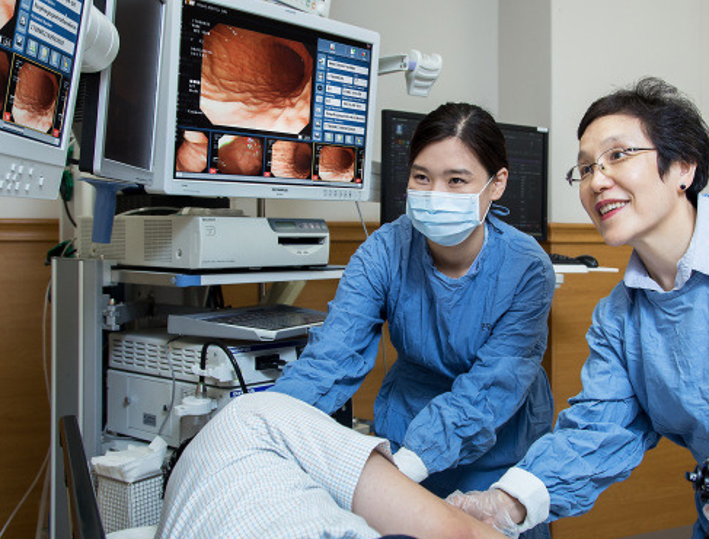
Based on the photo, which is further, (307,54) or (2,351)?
(2,351)

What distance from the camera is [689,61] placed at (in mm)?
2988

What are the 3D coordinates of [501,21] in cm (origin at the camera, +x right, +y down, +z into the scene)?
(61, -103, 302)

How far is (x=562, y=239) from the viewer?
9.07 ft

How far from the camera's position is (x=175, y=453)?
56.2 inches

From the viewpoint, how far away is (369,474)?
1.02 meters

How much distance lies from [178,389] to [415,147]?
744 millimetres

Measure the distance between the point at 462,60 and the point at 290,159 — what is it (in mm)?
1377

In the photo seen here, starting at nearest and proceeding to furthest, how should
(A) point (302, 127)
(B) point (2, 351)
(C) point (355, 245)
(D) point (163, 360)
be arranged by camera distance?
(D) point (163, 360), (A) point (302, 127), (B) point (2, 351), (C) point (355, 245)

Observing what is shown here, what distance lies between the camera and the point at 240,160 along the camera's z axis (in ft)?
5.82

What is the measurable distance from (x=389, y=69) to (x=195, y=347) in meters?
1.12

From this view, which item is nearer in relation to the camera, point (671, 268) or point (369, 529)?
point (369, 529)

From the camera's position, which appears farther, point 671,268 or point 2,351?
point 2,351

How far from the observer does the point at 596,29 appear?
2.77m

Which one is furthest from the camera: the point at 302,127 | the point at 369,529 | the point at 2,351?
the point at 2,351

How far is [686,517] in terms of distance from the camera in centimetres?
294

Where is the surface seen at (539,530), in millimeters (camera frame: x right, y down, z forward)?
(406, 574, 1613)

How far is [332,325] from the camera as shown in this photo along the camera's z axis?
154cm

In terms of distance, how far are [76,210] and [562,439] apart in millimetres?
1386

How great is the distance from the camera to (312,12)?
222 centimetres

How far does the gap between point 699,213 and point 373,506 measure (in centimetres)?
69

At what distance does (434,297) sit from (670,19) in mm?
2000

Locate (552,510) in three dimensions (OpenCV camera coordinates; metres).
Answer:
(0.32, 0.39, 1.18)
